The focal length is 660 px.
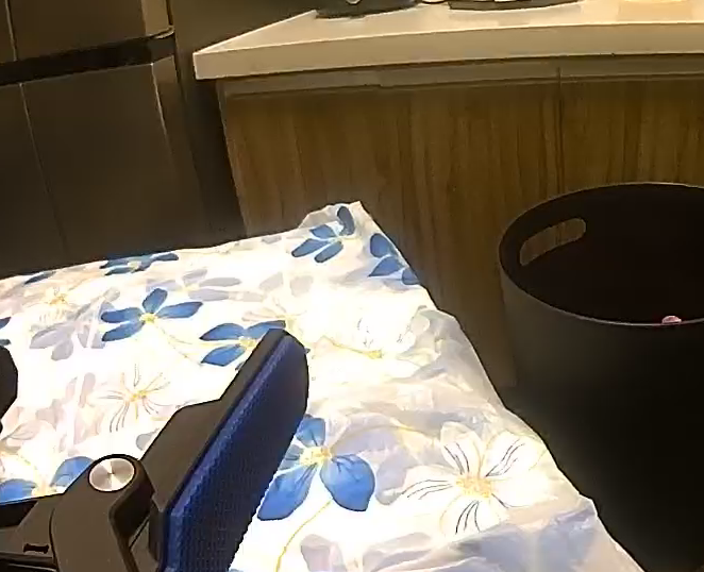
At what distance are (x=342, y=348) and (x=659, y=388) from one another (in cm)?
24.9

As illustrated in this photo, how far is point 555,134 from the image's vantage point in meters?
0.967

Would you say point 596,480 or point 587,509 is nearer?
point 587,509

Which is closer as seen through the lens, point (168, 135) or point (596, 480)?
point (596, 480)

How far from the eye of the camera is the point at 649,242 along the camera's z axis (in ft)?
1.754

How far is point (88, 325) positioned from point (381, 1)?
37.13 inches

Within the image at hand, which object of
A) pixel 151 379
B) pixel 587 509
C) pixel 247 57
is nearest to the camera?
pixel 587 509

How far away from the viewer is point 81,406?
19.29 inches

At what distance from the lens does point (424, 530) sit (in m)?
0.351

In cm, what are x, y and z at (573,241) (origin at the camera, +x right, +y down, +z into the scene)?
(19.2, -3.7, 54.7)

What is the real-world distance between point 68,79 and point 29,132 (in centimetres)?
18.1

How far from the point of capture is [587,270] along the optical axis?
0.557 m

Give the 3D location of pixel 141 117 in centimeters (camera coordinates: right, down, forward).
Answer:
(-37.3, -26.6, 106.9)

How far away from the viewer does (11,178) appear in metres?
1.279

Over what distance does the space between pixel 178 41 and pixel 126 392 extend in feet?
2.496

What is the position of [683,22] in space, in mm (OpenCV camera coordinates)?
(465, -375, 797)

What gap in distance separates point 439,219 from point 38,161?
814 millimetres

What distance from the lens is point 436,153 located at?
1.054 meters

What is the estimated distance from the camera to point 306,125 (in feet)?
3.647

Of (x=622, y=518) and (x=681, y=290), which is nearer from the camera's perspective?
(x=622, y=518)

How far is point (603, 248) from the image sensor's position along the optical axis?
0.550 m

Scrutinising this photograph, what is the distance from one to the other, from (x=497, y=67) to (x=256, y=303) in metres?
0.570

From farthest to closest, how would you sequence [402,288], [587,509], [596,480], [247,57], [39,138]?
1. [39,138]
2. [247,57]
3. [402,288]
4. [596,480]
5. [587,509]
